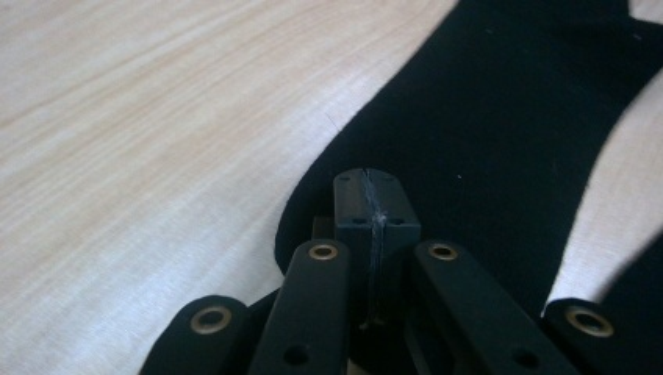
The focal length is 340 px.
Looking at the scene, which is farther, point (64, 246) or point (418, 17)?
point (418, 17)

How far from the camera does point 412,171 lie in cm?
10.4

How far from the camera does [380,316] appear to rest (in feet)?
0.27

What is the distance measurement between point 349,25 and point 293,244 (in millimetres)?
105

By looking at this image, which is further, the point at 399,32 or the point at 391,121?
the point at 399,32

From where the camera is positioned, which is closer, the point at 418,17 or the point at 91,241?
the point at 91,241

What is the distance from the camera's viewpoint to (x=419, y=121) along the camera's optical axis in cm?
11.5

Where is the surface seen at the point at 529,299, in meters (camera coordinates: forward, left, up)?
(0.088, -0.052, -0.029)

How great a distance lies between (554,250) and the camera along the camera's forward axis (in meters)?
0.11

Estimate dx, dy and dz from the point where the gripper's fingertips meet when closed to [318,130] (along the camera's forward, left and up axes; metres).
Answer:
(0.015, 0.015, 0.029)

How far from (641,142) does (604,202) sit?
3.4 centimetres

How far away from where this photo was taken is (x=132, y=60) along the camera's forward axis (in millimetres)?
142

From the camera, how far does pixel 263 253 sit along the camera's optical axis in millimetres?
108

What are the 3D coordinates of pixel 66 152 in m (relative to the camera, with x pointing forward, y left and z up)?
(0.122, 0.096, 0.013)

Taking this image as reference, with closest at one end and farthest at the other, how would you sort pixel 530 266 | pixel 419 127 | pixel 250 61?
pixel 530 266 → pixel 419 127 → pixel 250 61

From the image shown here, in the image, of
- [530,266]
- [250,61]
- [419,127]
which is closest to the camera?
[530,266]

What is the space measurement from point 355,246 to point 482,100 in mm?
78

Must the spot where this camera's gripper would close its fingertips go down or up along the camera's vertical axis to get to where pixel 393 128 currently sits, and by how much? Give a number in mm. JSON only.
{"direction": "up", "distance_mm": 27}

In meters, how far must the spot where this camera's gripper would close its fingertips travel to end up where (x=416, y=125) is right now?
0.03

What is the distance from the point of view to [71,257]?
106 mm

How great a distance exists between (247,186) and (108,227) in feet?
0.15

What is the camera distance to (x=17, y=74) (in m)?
0.14

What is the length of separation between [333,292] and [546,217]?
9.2 centimetres

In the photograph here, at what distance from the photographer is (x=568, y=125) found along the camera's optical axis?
0.13 metres

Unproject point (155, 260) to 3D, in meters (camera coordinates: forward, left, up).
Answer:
(0.107, 0.056, -0.023)

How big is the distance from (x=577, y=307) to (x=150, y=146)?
0.435ft

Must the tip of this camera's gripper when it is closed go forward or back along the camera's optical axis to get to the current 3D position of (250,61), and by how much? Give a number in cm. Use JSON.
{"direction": "forward", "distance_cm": 2.9}
